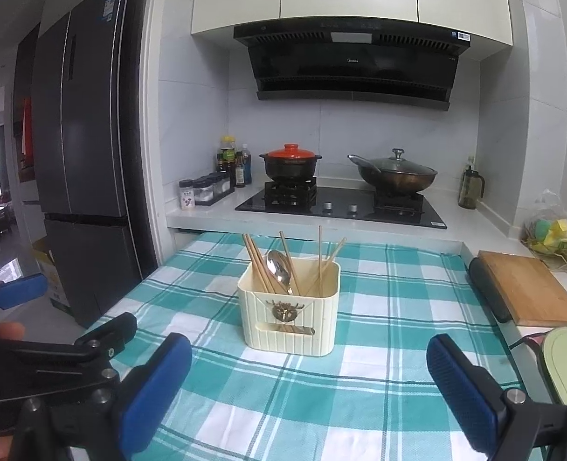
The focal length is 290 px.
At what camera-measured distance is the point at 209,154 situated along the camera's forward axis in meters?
1.294

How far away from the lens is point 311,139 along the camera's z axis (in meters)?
1.374

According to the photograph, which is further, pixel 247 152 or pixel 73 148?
pixel 247 152

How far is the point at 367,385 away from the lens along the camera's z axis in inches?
15.40

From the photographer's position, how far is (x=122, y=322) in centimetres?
14.5

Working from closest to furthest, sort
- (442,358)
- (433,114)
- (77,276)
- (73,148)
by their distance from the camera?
(442,358), (73,148), (433,114), (77,276)

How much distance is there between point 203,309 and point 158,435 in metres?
0.314

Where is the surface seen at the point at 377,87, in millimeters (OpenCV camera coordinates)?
(401, -642, 1106)

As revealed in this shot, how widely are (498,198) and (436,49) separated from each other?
2.139ft

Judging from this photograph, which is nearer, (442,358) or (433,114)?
(442,358)

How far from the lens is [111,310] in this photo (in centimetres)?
57.6

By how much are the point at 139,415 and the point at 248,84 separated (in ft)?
4.992

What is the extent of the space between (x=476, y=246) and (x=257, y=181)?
1108mm

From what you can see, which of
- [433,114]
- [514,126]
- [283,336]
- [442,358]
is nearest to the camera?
[442,358]

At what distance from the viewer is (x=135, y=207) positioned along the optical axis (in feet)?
3.210

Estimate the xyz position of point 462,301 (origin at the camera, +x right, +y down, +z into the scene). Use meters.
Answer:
(0.427, 0.166, 0.573)

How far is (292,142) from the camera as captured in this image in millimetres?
1401

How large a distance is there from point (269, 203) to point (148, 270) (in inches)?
22.36

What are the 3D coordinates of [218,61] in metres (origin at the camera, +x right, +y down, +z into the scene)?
(-0.334, -0.838, 1.225)

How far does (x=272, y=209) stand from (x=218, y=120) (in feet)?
2.026

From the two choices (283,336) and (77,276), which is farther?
(77,276)

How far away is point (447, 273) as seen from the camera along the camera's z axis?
2.297ft

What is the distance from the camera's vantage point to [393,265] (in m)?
0.753
